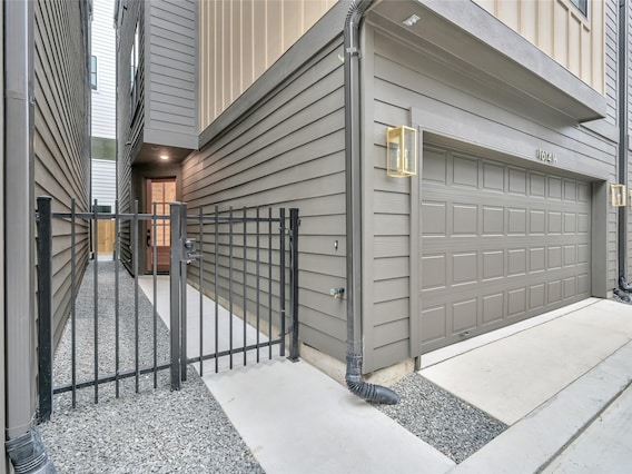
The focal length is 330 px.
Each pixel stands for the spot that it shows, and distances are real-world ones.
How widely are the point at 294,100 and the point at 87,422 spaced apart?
2952mm

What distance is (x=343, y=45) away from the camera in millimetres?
2477

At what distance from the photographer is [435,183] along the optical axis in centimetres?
306

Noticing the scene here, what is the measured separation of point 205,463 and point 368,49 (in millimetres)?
2740

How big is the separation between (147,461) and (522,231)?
4.31 meters

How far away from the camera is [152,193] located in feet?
27.3

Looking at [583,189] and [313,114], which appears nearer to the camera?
[313,114]

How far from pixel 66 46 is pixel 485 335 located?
589cm

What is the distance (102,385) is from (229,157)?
11.0ft

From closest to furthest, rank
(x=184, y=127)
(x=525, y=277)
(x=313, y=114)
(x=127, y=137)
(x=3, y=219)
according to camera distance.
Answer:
(x=3, y=219)
(x=313, y=114)
(x=525, y=277)
(x=184, y=127)
(x=127, y=137)

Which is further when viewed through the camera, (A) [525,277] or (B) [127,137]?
(B) [127,137]

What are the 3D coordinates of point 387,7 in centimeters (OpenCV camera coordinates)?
(50, -158, 223)

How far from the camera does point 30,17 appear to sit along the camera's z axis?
143 centimetres

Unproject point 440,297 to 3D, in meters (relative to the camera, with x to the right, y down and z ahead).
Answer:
(1.20, 0.58, 3.10)

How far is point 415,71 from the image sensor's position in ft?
8.74

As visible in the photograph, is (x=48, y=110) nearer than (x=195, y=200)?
Yes

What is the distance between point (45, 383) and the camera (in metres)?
2.01

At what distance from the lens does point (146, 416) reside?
2.08 meters

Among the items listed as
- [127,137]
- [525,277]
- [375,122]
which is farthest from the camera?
[127,137]

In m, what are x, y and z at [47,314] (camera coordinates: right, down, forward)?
(-1.58, 0.46, 2.00)

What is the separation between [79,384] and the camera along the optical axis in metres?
2.17

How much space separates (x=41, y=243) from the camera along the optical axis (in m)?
1.95

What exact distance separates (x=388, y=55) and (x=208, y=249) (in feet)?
14.6
